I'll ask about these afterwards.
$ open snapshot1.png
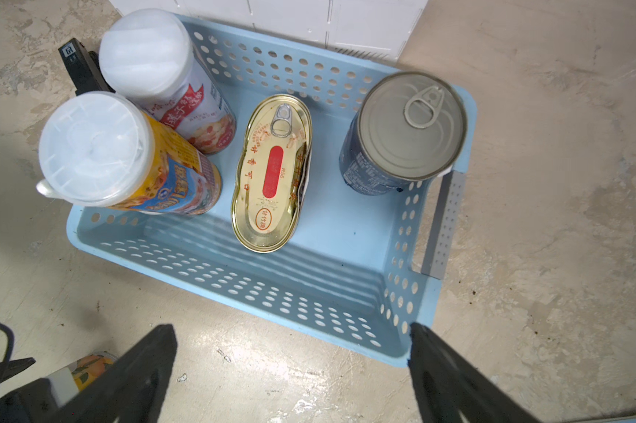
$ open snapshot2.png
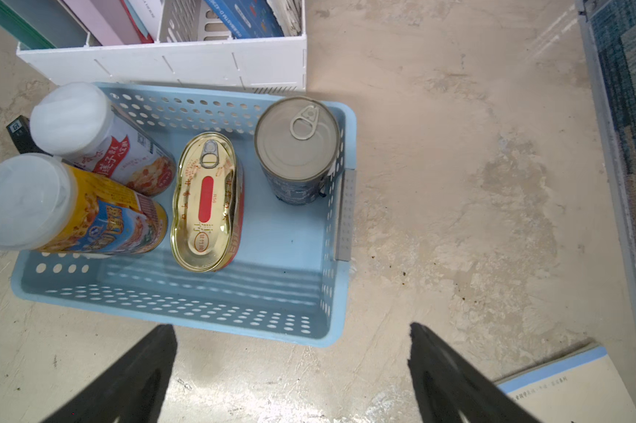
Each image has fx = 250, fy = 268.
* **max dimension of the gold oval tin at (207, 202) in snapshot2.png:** 14.8 cm
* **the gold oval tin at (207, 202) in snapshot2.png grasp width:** 7.7 cm
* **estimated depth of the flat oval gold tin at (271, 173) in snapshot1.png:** 24.5 cm
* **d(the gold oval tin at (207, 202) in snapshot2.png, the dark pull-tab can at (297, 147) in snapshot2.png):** 12.3 cm
